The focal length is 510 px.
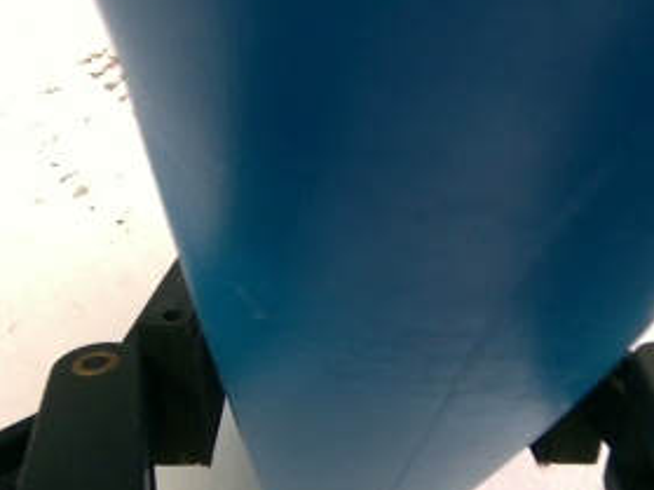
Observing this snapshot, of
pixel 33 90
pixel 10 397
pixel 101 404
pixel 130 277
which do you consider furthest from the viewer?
pixel 33 90

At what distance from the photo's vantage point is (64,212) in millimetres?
187

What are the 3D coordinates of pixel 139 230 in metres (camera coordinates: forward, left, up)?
(0.184, 0.069, 0.005)

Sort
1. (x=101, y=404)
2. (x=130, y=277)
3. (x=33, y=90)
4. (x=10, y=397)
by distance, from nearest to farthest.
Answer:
(x=101, y=404)
(x=10, y=397)
(x=130, y=277)
(x=33, y=90)

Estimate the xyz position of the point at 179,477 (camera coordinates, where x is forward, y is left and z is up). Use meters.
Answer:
(0.140, 0.041, -0.065)

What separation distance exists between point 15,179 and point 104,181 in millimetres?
35

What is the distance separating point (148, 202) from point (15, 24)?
5.54 inches

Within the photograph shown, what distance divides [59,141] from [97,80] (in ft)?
0.127

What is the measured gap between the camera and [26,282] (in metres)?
0.170

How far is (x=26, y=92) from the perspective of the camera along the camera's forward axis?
22.0cm

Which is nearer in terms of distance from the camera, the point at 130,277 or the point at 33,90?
the point at 130,277

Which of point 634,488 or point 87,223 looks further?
point 87,223

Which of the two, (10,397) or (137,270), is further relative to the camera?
(137,270)

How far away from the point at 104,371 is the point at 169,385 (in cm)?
1.2

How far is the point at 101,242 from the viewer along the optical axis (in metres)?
0.180

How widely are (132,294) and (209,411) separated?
103mm

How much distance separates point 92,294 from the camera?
169 mm

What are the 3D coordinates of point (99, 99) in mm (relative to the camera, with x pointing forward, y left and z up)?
(220, 100, 64)

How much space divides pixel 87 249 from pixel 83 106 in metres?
0.076

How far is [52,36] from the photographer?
0.242m

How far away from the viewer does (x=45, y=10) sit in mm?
254

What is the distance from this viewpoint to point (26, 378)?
0.152 meters

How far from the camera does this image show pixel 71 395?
61 millimetres
